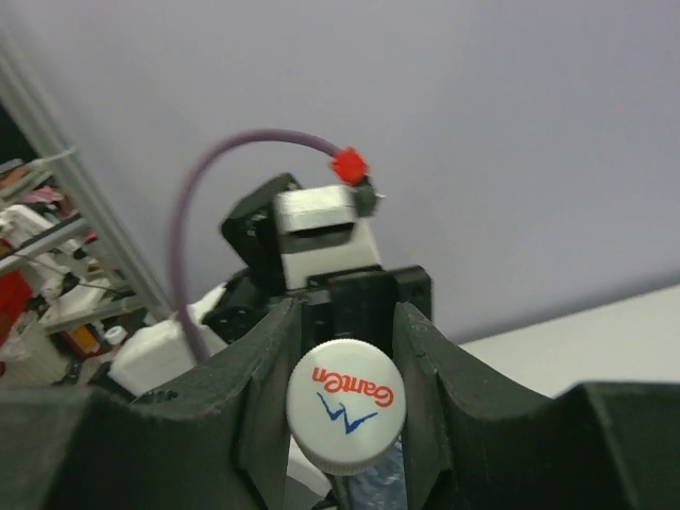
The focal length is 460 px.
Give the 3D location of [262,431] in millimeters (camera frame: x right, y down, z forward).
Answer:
(-15, 34, 90)

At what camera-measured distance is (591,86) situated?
60.9 centimetres

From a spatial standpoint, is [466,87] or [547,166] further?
[547,166]

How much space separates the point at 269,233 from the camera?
0.337 metres

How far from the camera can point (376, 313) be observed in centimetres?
28.6

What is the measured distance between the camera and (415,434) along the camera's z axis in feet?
0.332

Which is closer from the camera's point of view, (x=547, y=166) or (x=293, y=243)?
(x=293, y=243)

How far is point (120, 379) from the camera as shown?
19.59 inches

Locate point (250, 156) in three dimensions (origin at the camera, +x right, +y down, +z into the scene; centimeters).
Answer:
(-12.3, -13.5, 63.8)

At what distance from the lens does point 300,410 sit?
0.387ft

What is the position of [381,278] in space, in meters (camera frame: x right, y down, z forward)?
(0.026, 0.014, 0.279)

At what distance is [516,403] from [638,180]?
77.0 cm

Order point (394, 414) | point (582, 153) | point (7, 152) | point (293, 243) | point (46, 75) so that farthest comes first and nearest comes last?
point (7, 152) → point (582, 153) → point (46, 75) → point (293, 243) → point (394, 414)

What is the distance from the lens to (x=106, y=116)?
1.964 ft

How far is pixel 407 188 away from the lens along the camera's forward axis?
0.675 metres

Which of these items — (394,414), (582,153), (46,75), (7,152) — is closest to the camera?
(394,414)

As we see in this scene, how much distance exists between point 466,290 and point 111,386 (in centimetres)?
54.8

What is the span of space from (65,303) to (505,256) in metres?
1.212

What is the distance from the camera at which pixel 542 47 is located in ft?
1.899

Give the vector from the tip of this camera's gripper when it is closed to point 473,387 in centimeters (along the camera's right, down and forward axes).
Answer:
(2.1, 0.5, -7.0)

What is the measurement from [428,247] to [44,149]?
54.9 cm

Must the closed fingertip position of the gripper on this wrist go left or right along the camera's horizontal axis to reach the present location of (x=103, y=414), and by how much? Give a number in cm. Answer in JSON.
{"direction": "left", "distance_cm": 2.2}

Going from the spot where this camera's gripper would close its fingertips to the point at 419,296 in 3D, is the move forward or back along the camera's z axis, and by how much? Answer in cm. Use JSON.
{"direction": "forward", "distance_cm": 12.7}

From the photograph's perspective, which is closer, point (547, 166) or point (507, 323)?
point (547, 166)

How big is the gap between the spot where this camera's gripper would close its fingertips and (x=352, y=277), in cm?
12.8

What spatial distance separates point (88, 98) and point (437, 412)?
2.119ft

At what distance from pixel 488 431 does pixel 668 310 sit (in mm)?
896
